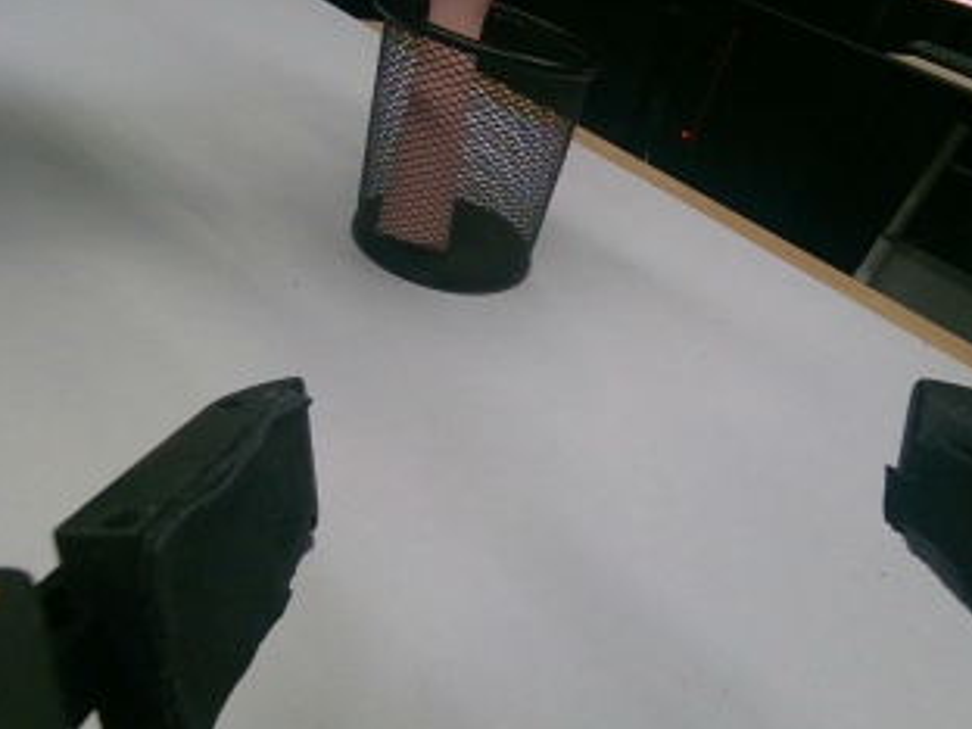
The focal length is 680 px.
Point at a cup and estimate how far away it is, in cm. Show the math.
Pixel: (462, 163)
Opposite edges: (368, 129), (561, 164)
Apparent size = √((561 - 368)² + (164 - 129)²) = 196 px
Physical size ≈ 8.0 cm
Depth = focal length · physical size / apparent size = 680 · 8.0 / 196 = 27.8 cm
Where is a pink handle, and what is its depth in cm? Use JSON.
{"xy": [422, 138], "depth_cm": 25.9}
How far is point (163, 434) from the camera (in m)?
0.185
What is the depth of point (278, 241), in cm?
28.1
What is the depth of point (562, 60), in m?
0.277
